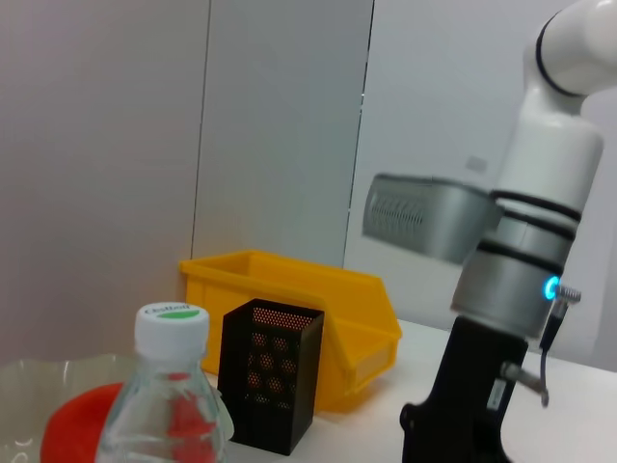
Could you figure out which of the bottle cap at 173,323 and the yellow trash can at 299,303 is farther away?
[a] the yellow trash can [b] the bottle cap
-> [a] the yellow trash can
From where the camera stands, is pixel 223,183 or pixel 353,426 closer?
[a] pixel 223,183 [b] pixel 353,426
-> [b] pixel 353,426
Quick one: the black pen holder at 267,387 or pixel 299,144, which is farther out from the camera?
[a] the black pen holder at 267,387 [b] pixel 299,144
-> [b] pixel 299,144
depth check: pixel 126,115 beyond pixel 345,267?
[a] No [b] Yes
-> [a] No
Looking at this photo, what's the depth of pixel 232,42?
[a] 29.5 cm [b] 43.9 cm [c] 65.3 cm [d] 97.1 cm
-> [c] 65.3 cm
